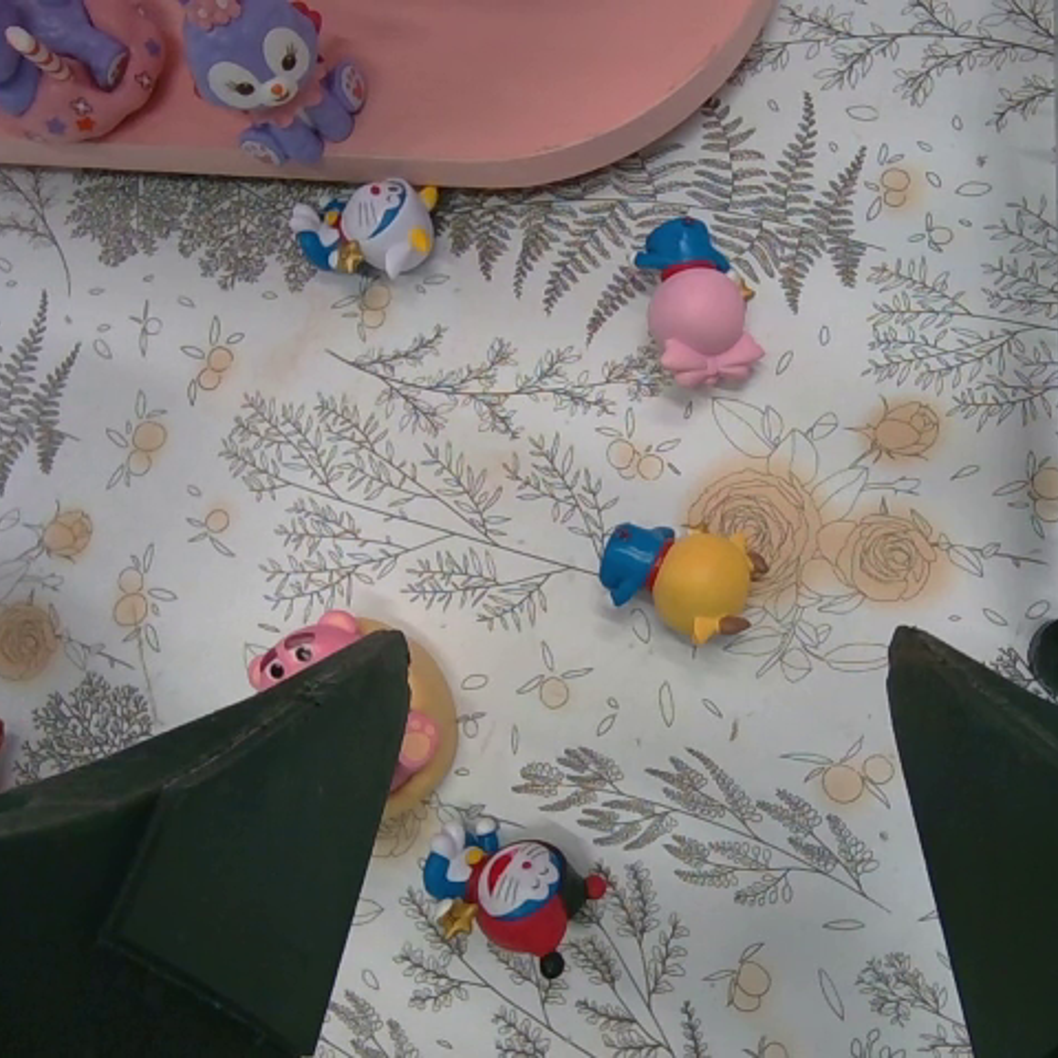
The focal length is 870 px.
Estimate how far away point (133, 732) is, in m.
0.283
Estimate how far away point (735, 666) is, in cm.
25.8
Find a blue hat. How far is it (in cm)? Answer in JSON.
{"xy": [682, 241], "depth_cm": 26.2}
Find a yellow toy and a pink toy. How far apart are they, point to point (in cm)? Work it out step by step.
Yellow toy: pixel (702, 574), depth ~ 23.7 cm
Pink toy: pixel (702, 303), depth ~ 25.3 cm
Gap across the image ~ 7.8 cm
Depth gap = 25.3 - 23.7 = 1.6 cm
Distance = sqrt(gap across the image**2 + depth gap**2) = sqrt(7.8**2 + 1.6**2) = 8.0 cm
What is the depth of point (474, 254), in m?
0.295
